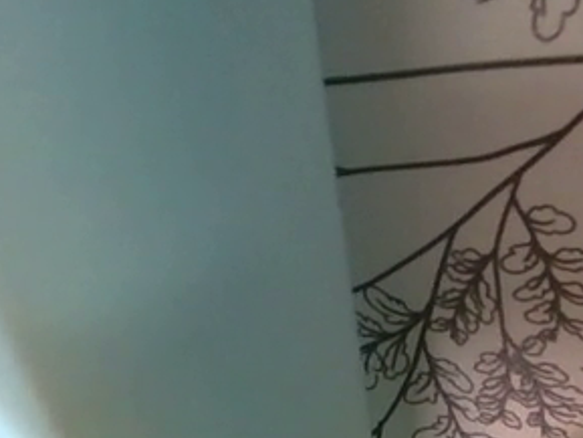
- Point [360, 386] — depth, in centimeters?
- 8 cm
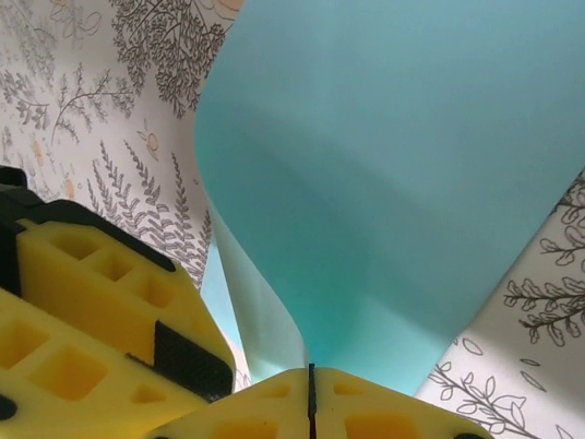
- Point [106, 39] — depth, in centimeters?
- 19 cm
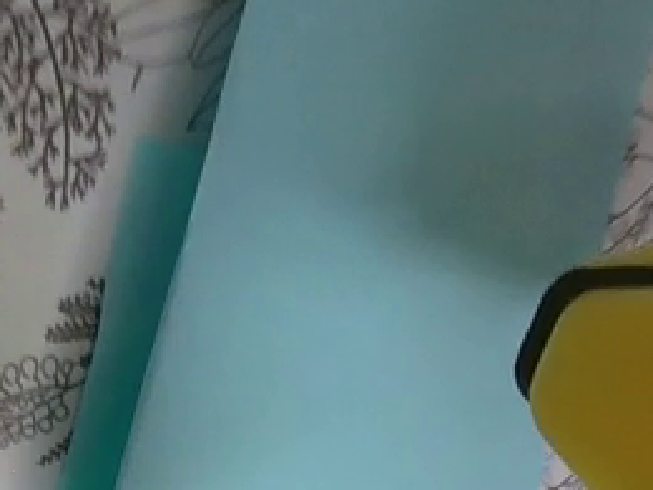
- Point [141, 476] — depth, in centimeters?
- 12 cm
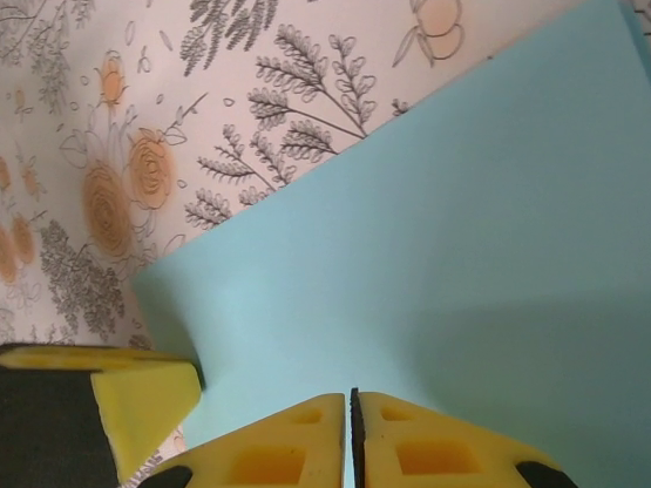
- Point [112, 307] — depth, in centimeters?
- 21 cm
